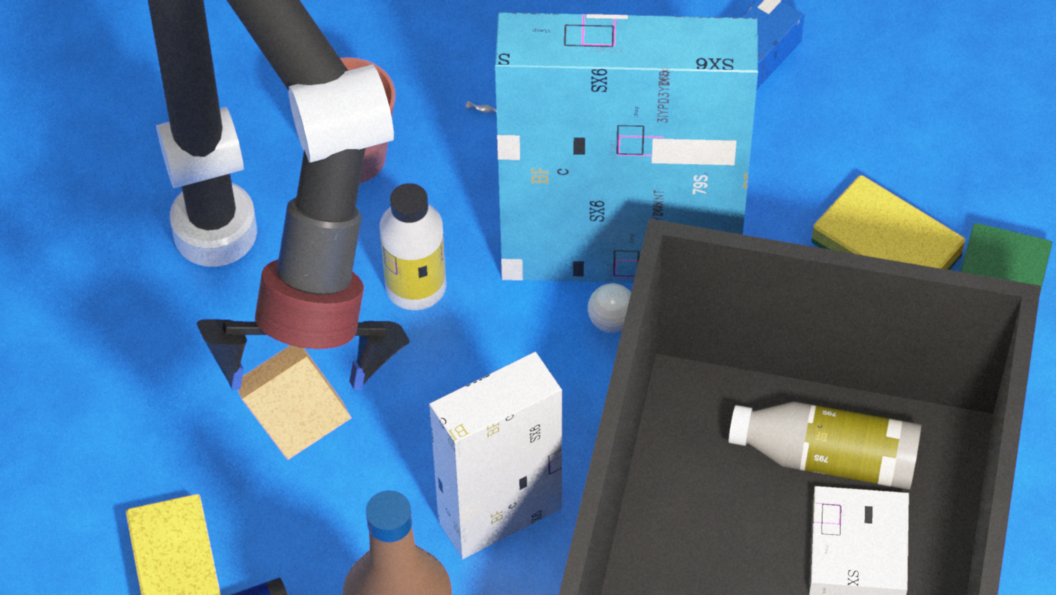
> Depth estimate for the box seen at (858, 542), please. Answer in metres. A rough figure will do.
Depth: 2.1m.
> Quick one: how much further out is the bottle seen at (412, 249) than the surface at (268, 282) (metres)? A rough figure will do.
Approximately 0.3m.
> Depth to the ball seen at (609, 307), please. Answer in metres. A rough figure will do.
It's about 2.2m away.
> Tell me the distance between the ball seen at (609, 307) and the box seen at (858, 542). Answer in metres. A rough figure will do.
0.3m or so.
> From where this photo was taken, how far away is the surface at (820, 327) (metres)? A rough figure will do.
It's 2.2m away.
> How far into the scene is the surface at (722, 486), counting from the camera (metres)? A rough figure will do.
Approximately 2.2m.
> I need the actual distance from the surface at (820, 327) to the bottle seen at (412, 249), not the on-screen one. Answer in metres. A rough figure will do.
0.3m
